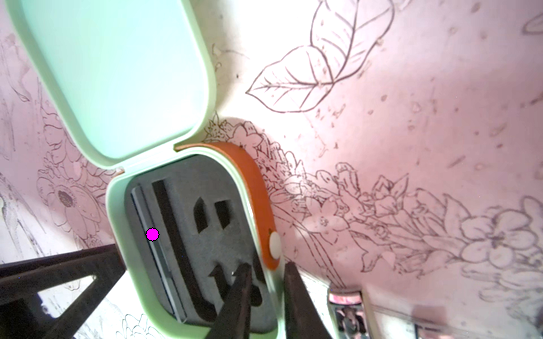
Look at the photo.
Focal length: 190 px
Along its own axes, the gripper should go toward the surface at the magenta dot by 70 millimeters to the left and 1 millimeter up.
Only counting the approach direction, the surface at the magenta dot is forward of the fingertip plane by 23 millimeters.
